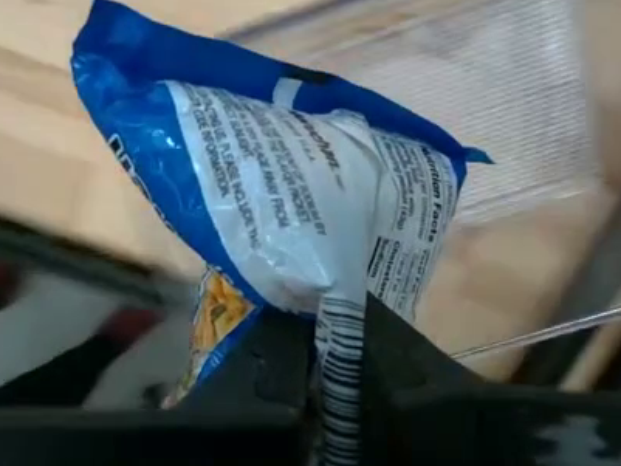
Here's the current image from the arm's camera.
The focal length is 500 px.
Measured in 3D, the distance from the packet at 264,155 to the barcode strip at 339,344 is 34 mm.
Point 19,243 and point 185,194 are 270 mm apart.
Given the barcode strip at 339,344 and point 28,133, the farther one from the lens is point 28,133.
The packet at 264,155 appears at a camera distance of 85 mm.
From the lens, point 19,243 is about 299 mm away.
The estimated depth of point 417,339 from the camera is 77 mm.
